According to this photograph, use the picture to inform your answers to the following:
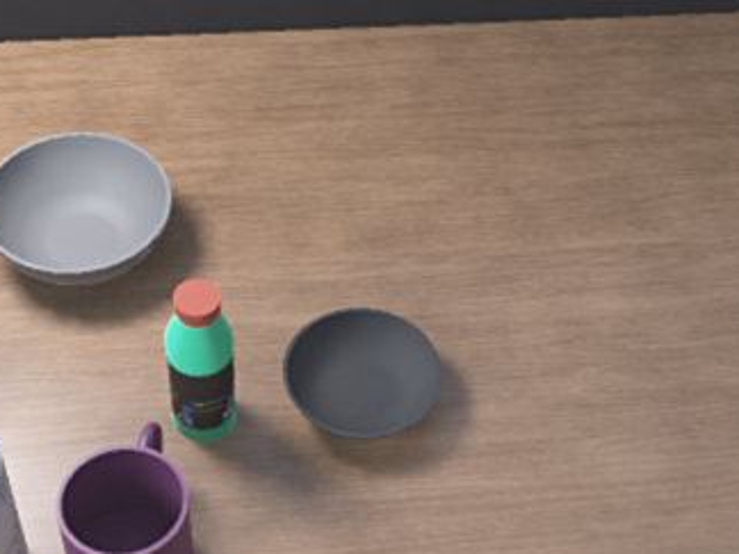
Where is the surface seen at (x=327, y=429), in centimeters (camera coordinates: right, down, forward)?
(-2.9, 10.6, 98.9)

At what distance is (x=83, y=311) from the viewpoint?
1.079 m

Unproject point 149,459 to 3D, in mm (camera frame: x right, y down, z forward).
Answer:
(-141, 117, 918)

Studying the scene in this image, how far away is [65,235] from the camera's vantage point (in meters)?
1.120

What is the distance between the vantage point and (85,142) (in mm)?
1129

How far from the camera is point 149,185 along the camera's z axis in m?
1.122

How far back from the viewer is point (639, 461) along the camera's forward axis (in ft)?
3.351

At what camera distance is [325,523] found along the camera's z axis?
0.975 meters

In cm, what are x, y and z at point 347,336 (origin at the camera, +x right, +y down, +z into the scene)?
(-1.6, 4.4, 106.2)

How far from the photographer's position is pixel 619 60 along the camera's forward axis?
4.236 feet

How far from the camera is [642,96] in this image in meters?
1.263

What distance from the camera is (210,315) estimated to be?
917mm

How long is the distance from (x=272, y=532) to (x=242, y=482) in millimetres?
45
